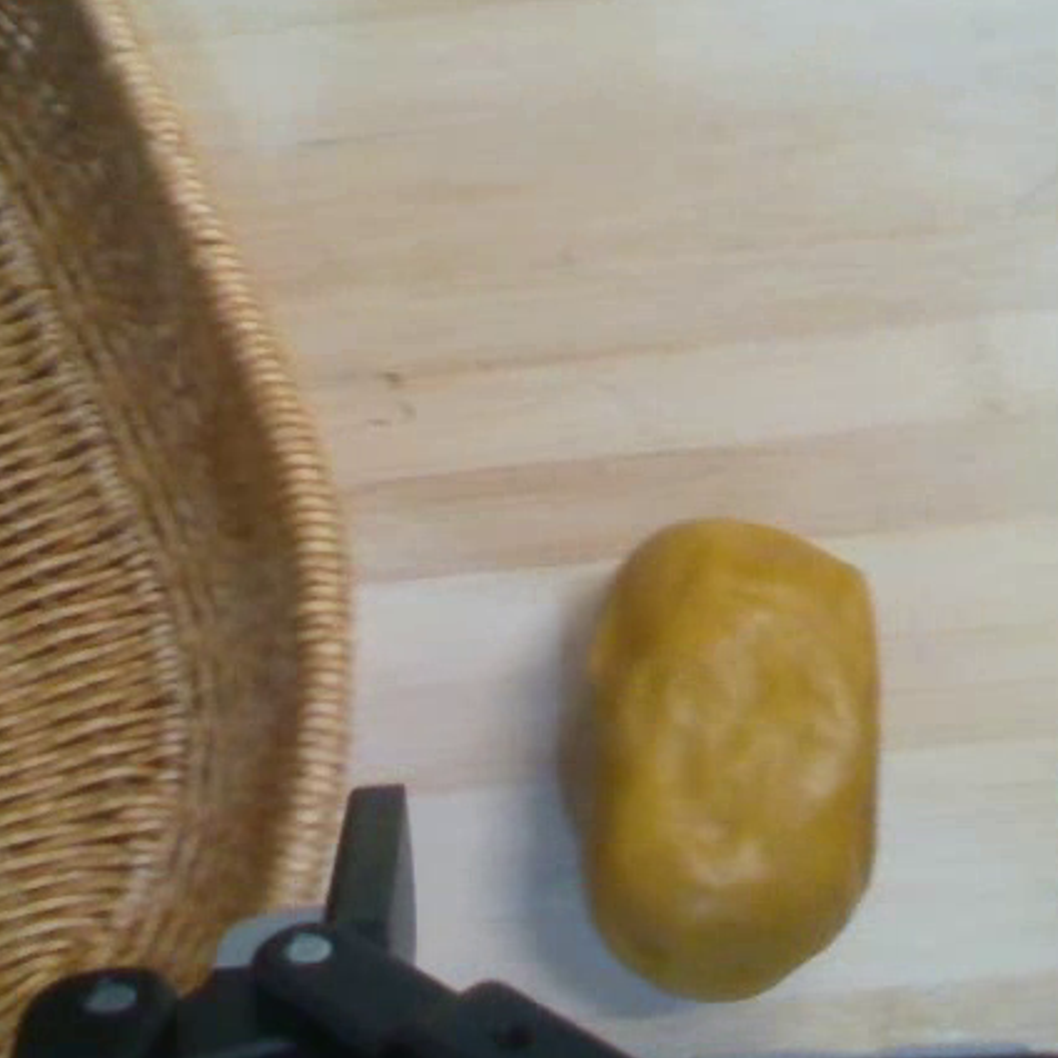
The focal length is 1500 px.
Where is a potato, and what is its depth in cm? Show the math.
Location: (732, 752)
Endpoints: (721, 520), (721, 1001)
Size in the image = 1001 - 520 = 481 px
Real size ≈ 9.3 cm
Distance from the camera = focal length × real size / size in the image = 1500 × 9.3 / 481 = 29.0 cm
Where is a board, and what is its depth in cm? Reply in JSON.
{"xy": [782, 290], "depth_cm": 35.0}
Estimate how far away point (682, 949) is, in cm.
28.1
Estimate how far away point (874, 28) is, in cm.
36.3
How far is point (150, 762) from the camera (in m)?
0.326
